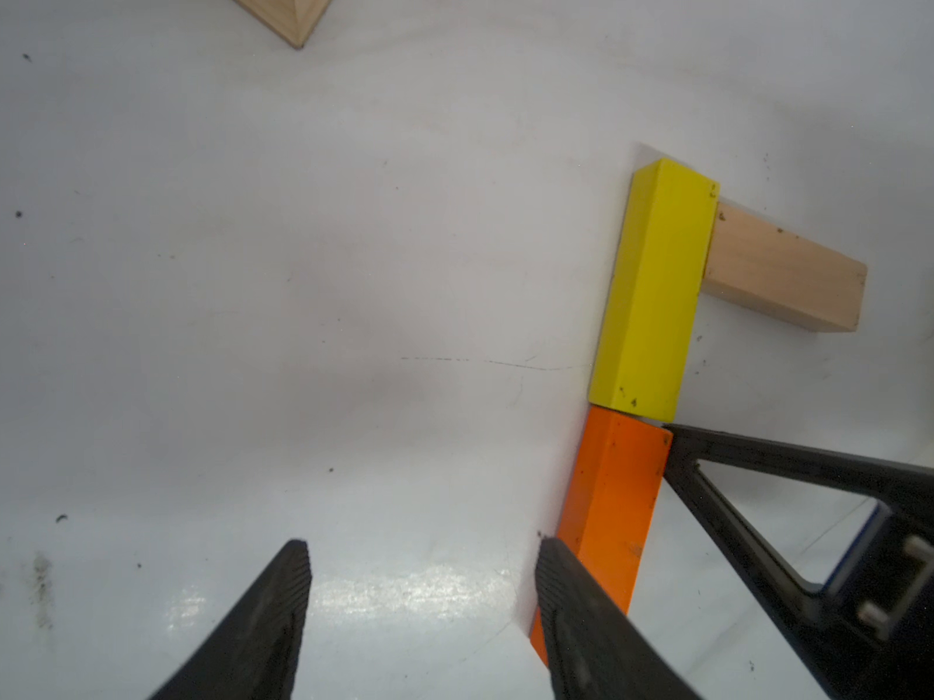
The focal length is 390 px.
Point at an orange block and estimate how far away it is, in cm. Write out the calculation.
Location: (623, 450)
Opposite edges: (566, 497), (650, 519)
Apparent size = sqrt((650 - 566)**2 + (519 - 497)**2) = 87 px
Real size ~ 3.1 cm
Distance from the camera = focal length * real size / apparent size = 390 * 3.1 / 87 = 13.9 cm
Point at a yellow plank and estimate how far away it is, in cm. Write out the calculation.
Location: (673, 198)
Opposite edges: (629, 412), (680, 165)
Apparent size = sqrt((680 - 629)**2 + (412 - 165)**2) = 252 px
Real size ~ 8.8 cm
Distance from the camera = focal length * real size / apparent size = 390 * 8.8 / 252 = 13.6 cm
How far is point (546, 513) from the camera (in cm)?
15.2
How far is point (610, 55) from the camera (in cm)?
15.4
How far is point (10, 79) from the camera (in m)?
0.11
